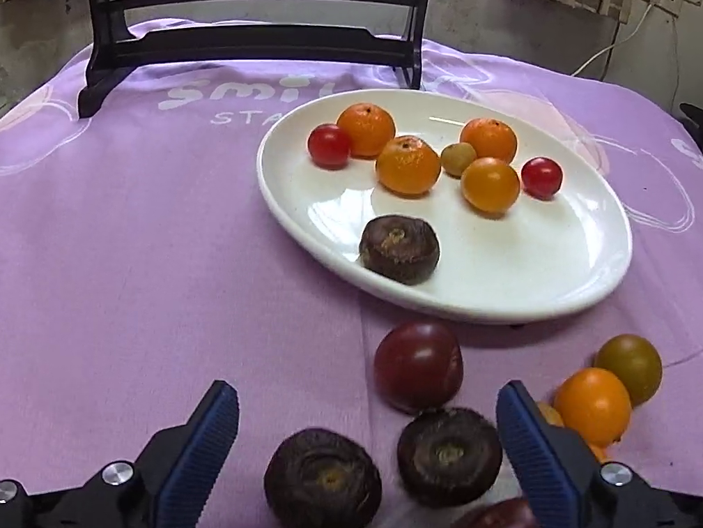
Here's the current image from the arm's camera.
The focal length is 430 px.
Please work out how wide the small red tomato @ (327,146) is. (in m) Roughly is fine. 0.03
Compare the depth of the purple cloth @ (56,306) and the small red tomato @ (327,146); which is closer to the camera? purple cloth
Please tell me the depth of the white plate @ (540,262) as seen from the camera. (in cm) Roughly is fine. 26
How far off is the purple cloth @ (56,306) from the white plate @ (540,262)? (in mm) 291
